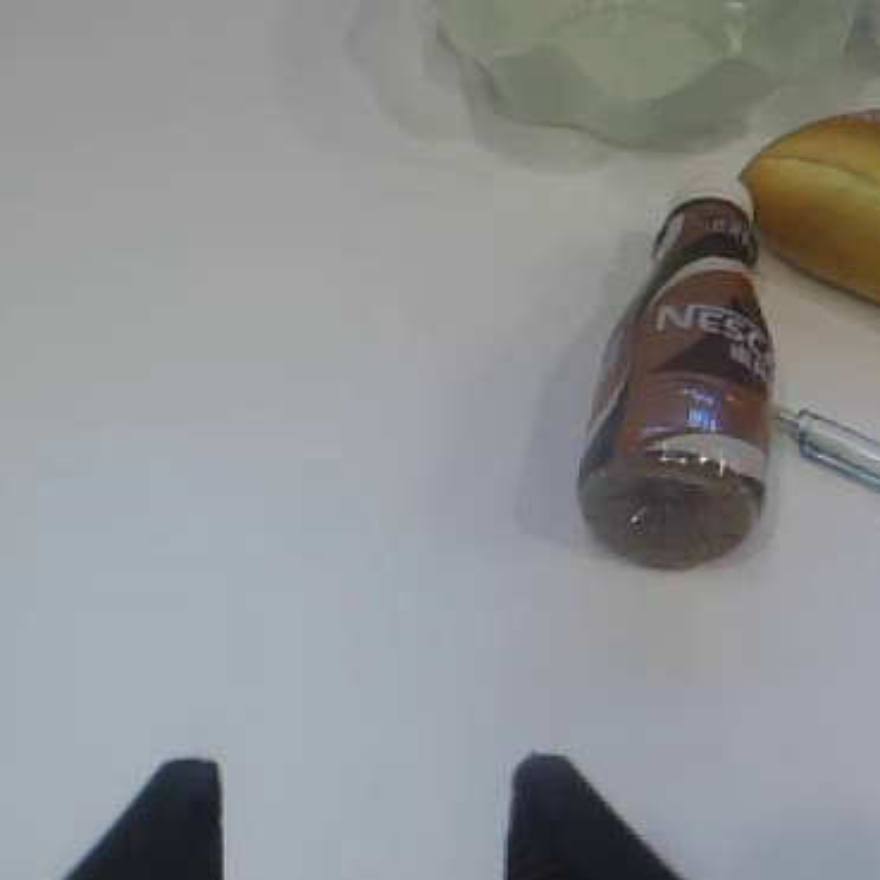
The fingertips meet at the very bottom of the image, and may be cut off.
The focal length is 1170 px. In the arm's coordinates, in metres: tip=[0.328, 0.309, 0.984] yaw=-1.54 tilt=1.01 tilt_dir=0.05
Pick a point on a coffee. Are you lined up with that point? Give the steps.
Coffee: pixel (680, 394)
Spot straight below the gripper: below the picture
Offset right in the picture ≈ 0.099 m
Offset up in the picture ≈ 0.211 m
Picture right, in the arm's axes = (cos(yaw), sin(yaw)) = (cos(-1.54), sin(-1.54)) = (0.031, -1.000)
Picture up, in the arm's axes = (-sin(yaw), cos(yaw)) = (1.000, 0.031)
Move = offset right × picture right + offset up × picture up = 0.099 × (0.031, -1.000) + 0.211 × (1.000, 0.031) = (0.214, -0.092) m
New position = tip + move = (0.328, 0.309) + (0.214, -0.092) = (0.542, 0.217) m
Distance to move = √(0.214² + (-0.092)²) = 0.233 m
Lined up (within 0.02 m)? 0.233 ≥ 0.02, so no
